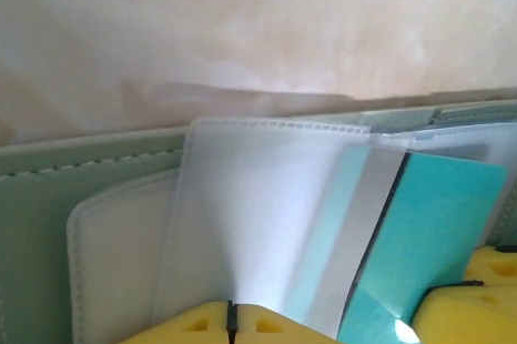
The in-plane displacement between the gripper axis and the teal credit card near (442,198) amounts to 53 millimetres to the right and 17 millimetres up.
The axial distance from the jaws to the teal credit card near (442,198) is 27 millimetres.
